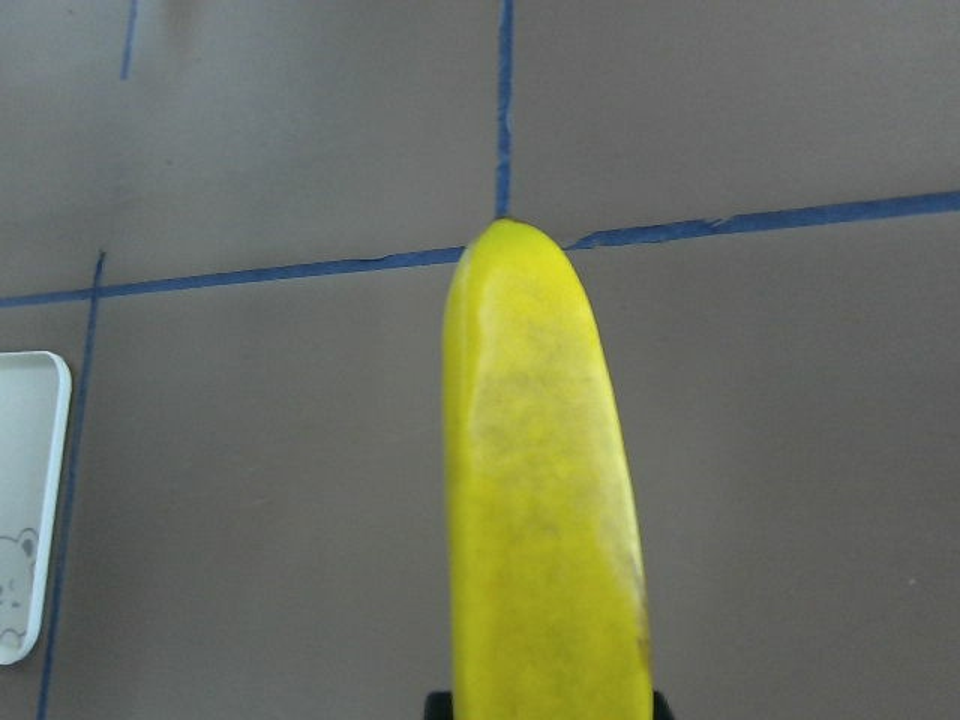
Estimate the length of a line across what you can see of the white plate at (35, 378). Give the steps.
Actual size ≈ 25.2 cm
Edge pixels: (35, 353), (35, 641)
Apparent size = 641 − 353 = 288 px
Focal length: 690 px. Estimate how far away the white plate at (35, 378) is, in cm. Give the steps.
Depth = focal length × actual size ÷ apparent size = 690 × 25.2 ÷ 288 = 60.4 cm
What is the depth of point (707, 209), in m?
0.385
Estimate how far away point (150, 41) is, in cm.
64.3
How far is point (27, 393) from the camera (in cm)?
64.2
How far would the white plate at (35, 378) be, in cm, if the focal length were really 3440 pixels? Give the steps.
Depth = focal length × actual size ÷ apparent size = 3440 × 25.2 ÷ 288 = 301.0 cm
